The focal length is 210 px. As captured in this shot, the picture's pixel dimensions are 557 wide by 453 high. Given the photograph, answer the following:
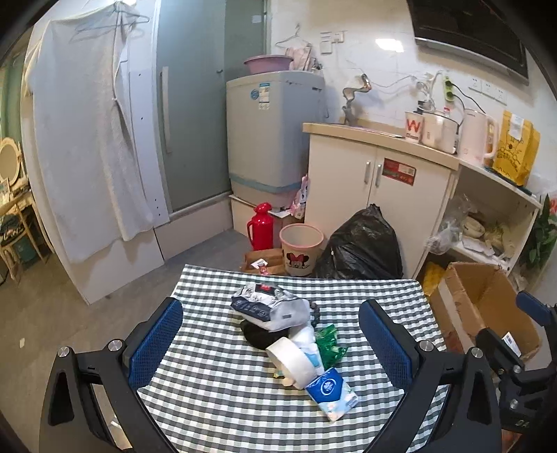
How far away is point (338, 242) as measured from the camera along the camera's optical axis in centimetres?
94.7

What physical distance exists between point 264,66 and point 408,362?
140.5 cm

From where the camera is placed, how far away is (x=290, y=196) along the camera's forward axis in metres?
1.221

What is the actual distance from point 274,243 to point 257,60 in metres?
1.135

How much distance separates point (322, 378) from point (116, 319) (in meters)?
1.152

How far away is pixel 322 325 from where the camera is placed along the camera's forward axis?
37.1 cm

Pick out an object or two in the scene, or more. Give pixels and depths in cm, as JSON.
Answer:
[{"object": "white cabinet", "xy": [375, 188], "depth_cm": 85.3}, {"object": "pink bin", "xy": [301, 249], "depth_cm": 106.0}, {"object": "white roll", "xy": [290, 360], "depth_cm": 24.0}, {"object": "black rubbish bag", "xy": [362, 244], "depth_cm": 86.8}, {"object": "checked table", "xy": [216, 393], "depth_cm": 25.7}, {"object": "blue tissue pack", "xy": [332, 392], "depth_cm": 23.4}]

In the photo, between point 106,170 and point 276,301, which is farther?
point 106,170

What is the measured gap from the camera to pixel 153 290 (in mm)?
1099

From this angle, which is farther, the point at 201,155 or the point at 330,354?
the point at 201,155

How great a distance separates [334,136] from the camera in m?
0.868

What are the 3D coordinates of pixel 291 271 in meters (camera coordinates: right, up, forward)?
(0.118, -0.178, 1.166)

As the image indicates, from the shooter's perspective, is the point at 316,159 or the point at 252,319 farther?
the point at 316,159

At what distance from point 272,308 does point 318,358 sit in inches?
3.91

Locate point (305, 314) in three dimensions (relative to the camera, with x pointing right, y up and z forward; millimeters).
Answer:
(54, -115, 310)

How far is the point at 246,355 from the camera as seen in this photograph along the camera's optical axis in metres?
0.317

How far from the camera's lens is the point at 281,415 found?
23.0cm

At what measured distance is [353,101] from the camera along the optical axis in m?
1.067
